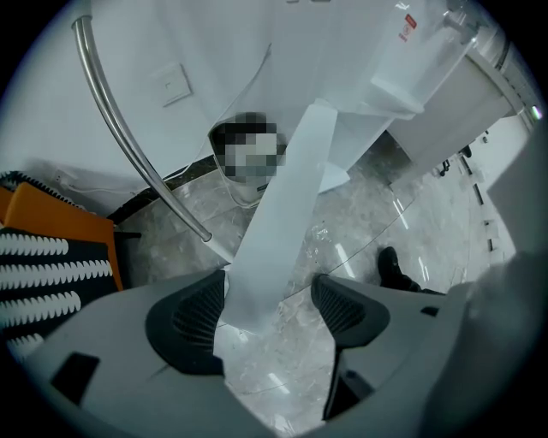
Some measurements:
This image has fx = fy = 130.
Query: Who's closer to the camera, pixel 272,270 or pixel 293,335?
Result: Pixel 272,270
Query: Who's closer to the camera, pixel 285,260 or pixel 211,157?
Result: Pixel 285,260
Query: Who's closer to the camera, pixel 241,133 or pixel 382,183?
Result: Pixel 241,133
Query: What is the distance between pixel 354,221 and pixel 293,335, measured point to point?
Result: 55.6 centimeters
Query: Let me know the depth of pixel 354,221.
Result: 54.0 centimeters
Query: What distance is there between pixel 272,270 and pixel 211,157?
Result: 54.4 centimeters
Query: What is the distance between pixel 382,183 and pixel 285,260, measured point to point?
Result: 84.9 centimeters
